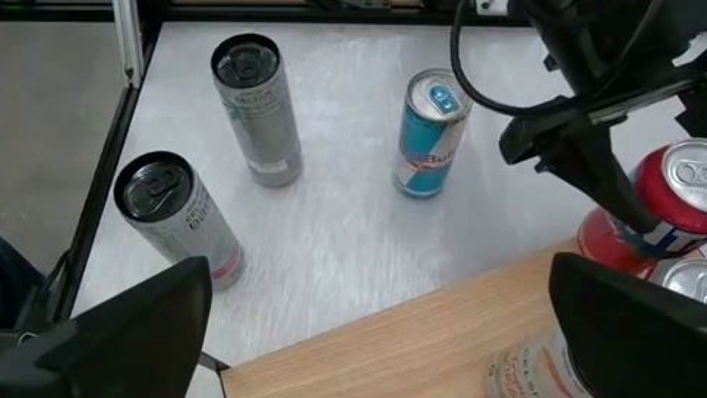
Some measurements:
The distance between the lens and the spot at pixel (128,337) is 7.2 centimeters.
The distance between the lens and the spot at pixel (289,253) is 44.6 centimeters.
The estimated depth of the spot at pixel (324,2) from the camera is 57.2 centimeters.
Going straight from the spot at pixel (289,253) to the spot at pixel (88,280) covers 19.0 centimeters.
The camera depth at the spot at pixel (88,280) is 43.4 centimeters.
Seen from the camera, the spot at pixel (237,240) lies at a depth of 42.1 centimeters.
The spot at pixel (271,234) sits 45.4 centimeters from the camera.
